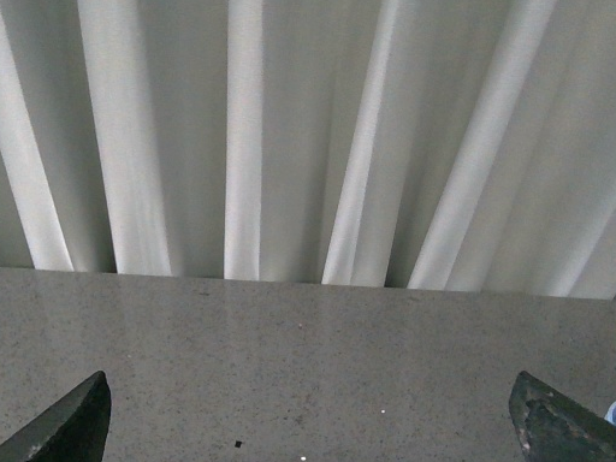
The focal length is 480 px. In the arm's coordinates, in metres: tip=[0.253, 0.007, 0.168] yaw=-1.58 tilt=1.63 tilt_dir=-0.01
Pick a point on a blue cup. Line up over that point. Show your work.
Blue cup: pixel (615, 408)
Going straight down, the gripper lands: below the image
Offset right in the image ~ 0.249 m
Offset up in the image ~ 0.183 m
Image right, in the arm's axes = (cos(yaw), sin(yaw)) = (cos(-1.58), sin(-1.58)) = (-0.009, -1.000)
Image up, in the arm's axes = (-sin(yaw), cos(yaw)) = (1.000, -0.009)
Move = offset right * image right + offset up * image up = 0.249 * (-0.009, -1.000) + 0.183 * (1.000, -0.009) = (0.181, -0.251) m
New position = tip + move = (0.253, 0.007) + (0.181, -0.251) = (0.434, -0.244) m
Length of the move = sqrt(0.181**2 + (-0.251)**2) = 0.309 m
Lined up to begin with (within 0.02 m)? 0.309 >= 0.02, so no
